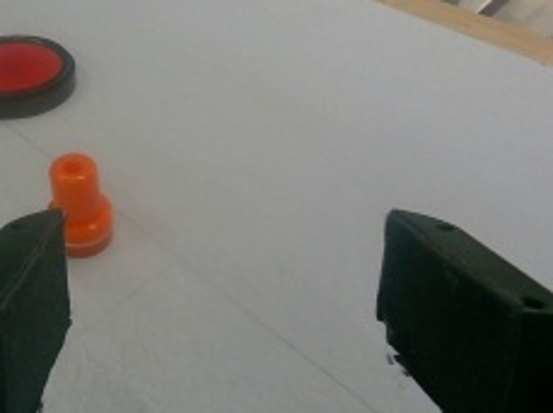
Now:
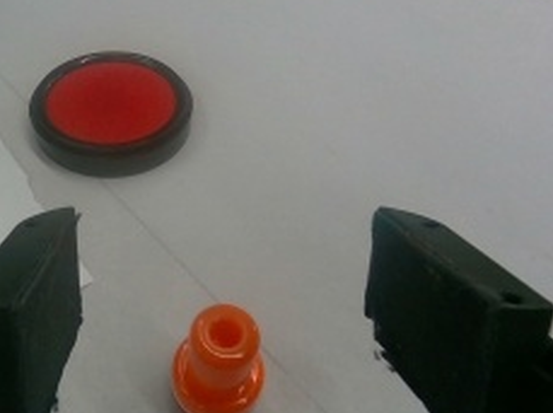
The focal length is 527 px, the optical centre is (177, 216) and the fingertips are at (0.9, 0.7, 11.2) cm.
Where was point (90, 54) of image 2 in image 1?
out of view
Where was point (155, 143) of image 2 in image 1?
[45, 91]
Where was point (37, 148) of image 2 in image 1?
out of view
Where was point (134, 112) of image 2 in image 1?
[27, 71]
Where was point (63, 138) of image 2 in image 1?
out of view
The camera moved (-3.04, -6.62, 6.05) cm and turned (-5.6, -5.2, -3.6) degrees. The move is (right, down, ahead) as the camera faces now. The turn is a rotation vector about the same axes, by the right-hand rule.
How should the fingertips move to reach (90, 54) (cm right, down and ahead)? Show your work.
Match in image 1: out of view, so can't triangulate
Depth ≈ 24.3 cm
Right of the camera = (x − centre x) × depth ÷ focal length = (90 − 177) × 24.3 ÷ 527 = -4.0 cm
Down from the camera = (y − centre y) × depth ÷ focal length = (54 − 216) × 24.3 ÷ 527 = -7.5 cm
Offset = (right, down, depth) − fingertips = (-4.0, -7.5, 24.3) − (0.9, 0.7, 11.2) = (-4.9, -8.2, 13.1) cm
Between the fingers? no
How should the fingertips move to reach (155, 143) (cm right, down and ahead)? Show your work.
Match in image 1: (45, 91)
Lens distortion: small
Corrected for the turn = (45, 91) rotated by (5.6, 5.2, 3.6) degrees = (102, 31)
Shift in y = 31 − 143 = -112 px
Pixels from centre = 31 − 216 = -185 px
Depth = (focal length × move down − pixels from centre × move ahead) ÷ shift = (527 × (-6.62) − (-185) × 6.05) ÷ (-112) = (-3488.74 − (-1119.25)) ÷ (-112) = -2369.49 ÷ (-112) = 21.2 cm
Right of the camera = (x − centre x) × depth ÷ focal length = (155 − 177) × 21.2 ÷ 527 = -0.9 cm
Down from the camera = (y − centre y) × depth ÷ focal length = (143 − 216) × 21.2 ÷ 527 = -2.9 cm
Offset = (right, down, depth) − fingertips = (-0.9, -2.9, 21.2) − (0.9, 0.7, 11.2) = (-1.8, -3.6, 10.0) cm
Between the fingers? no
